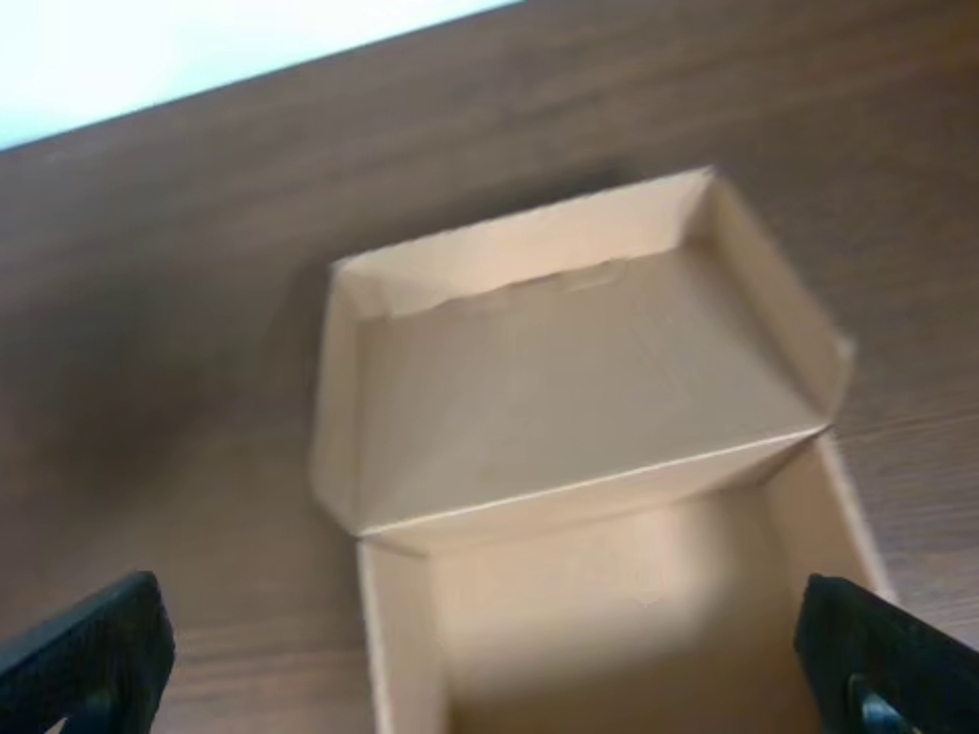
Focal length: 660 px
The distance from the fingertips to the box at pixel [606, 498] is 22 cm.
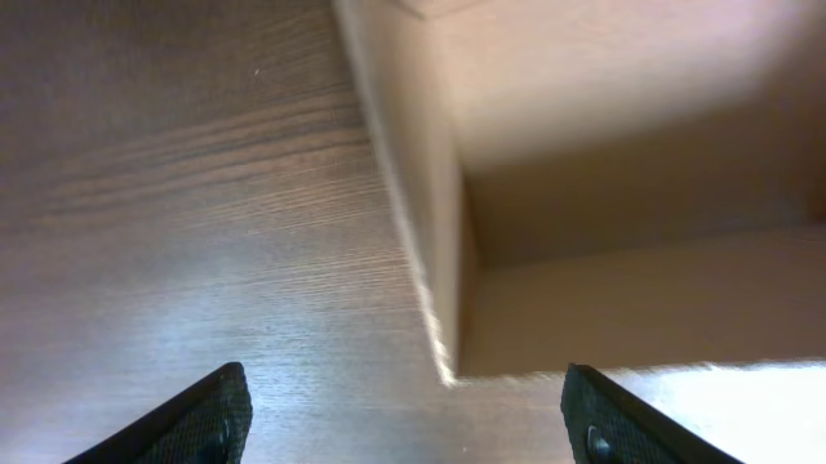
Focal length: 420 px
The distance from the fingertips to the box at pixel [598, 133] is 16 cm.
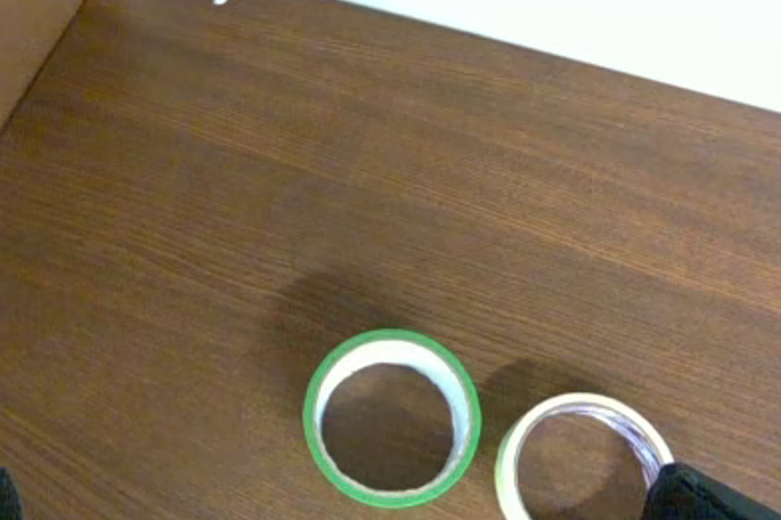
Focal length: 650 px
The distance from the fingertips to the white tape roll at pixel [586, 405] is 30 cm.
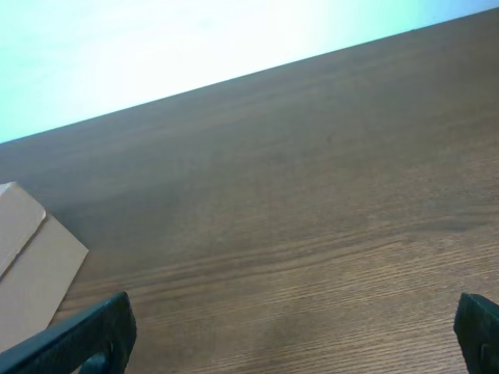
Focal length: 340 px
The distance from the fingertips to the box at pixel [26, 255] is 29 cm.
